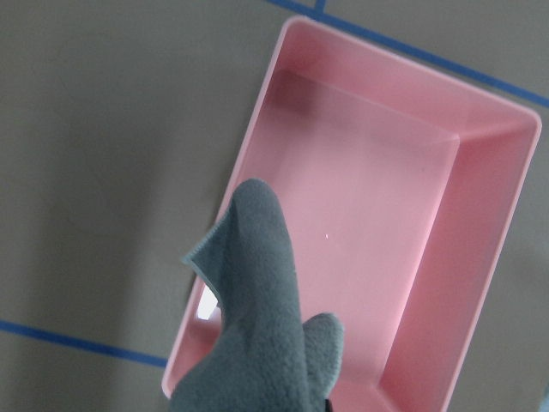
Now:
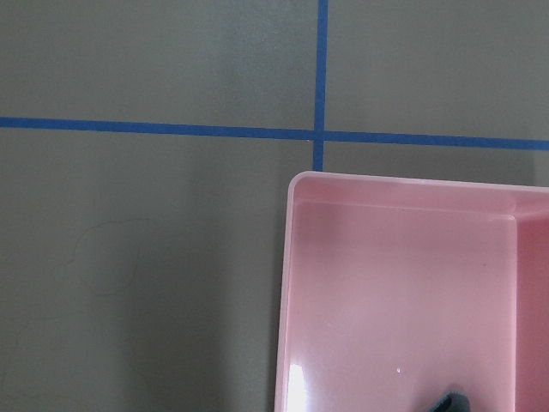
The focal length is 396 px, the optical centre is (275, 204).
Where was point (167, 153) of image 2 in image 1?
out of view
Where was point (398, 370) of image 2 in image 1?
[326, 235]
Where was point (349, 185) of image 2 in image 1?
[334, 47]
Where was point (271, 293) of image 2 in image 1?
[236, 141]
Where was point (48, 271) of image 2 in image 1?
[30, 61]
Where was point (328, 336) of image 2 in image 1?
[276, 192]
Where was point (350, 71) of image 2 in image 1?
out of view
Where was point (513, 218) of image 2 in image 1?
[458, 137]
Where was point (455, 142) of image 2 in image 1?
[432, 59]
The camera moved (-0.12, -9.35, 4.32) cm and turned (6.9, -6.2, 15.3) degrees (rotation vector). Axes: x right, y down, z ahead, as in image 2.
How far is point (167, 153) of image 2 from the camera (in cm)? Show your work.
Same point in image 1: out of view, so can't triangulate
Depth ≈ 38.9 cm
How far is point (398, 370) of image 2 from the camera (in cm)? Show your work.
Same point in image 1: (326, 235)
Lens distortion: small
Without the rotation = (326, 235) rotated by (-6.9, 6.2, -15.3) degrees = (384, 263)
Shift in y = 263 − 370 = -107 px
Pixels from centre = 263 − 204 = 59 px
Depth = (focal length × move down − pixels from centre × move ahead) / shift = (396 × (-9.35) − 59 × 4.32) / (-107) = (-3702.6 − 254.88) / (-107) = -3957.48 / (-107) = 37.0 cm
